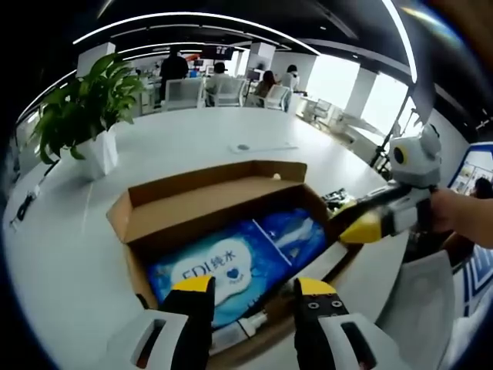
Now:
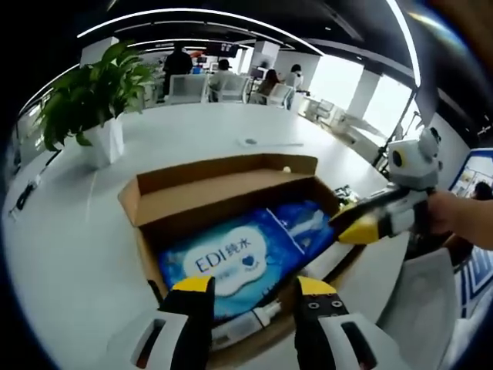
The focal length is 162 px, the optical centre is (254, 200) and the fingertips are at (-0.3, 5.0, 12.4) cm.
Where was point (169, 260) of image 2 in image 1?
[158, 273]
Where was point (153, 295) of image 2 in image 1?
[142, 307]
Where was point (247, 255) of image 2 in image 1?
[232, 268]
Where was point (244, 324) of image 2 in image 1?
[230, 334]
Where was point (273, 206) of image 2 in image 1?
[260, 216]
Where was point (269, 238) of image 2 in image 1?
[254, 250]
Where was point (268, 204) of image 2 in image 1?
[256, 214]
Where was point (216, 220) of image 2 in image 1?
[202, 233]
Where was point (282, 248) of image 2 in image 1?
[268, 260]
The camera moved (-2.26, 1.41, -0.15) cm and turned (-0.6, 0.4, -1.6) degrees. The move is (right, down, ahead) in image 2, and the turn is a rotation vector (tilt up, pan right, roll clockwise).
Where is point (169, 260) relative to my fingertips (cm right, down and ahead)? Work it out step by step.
Match in image 1: (158, 273)
Lens distortion: too large to triangulate
Depth ~ 16.9 cm
Right of the camera ~ -10.5 cm
Down from the camera ~ 7.4 cm
From the fingertips = (right, down, depth) - fingertips = (-10.5, 7.4, 16.9) - (-0.3, 5.0, 12.4) = (-10.2, 2.4, 4.5) cm
If I closed now, would that point be between the fingertips? no
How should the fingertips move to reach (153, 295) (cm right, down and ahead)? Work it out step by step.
Match in image 1: (142, 307)
Lens distortion: too large to triangulate
Depth ~ 16.1 cm
Right of the camera ~ -13.7 cm
Down from the camera ~ 13.0 cm
From the fingertips = (right, down, depth) - fingertips = (-13.7, 13.0, 16.1) - (-0.3, 5.0, 12.4) = (-13.4, 8.0, 3.7) cm
If I closed now, would that point be between the fingertips? no
